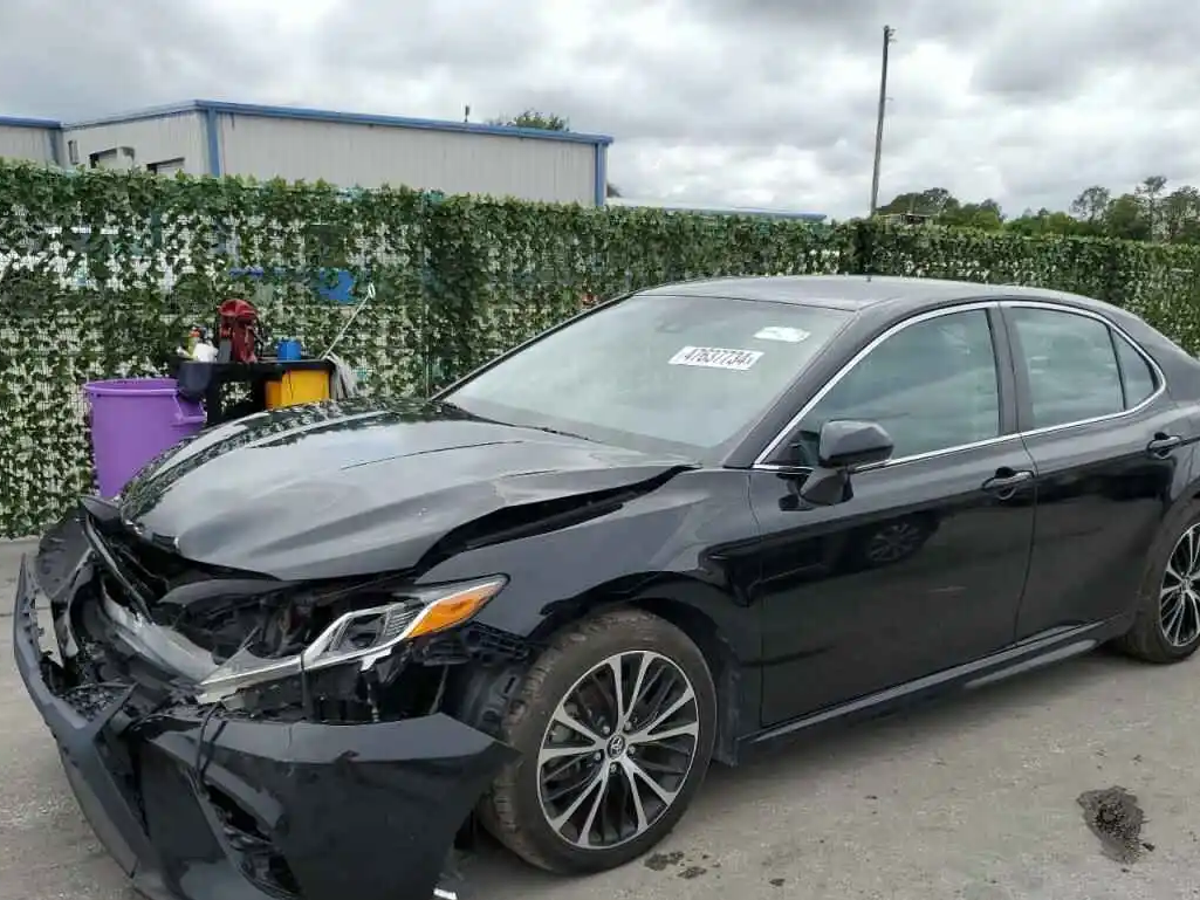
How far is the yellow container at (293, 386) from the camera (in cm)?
684.0
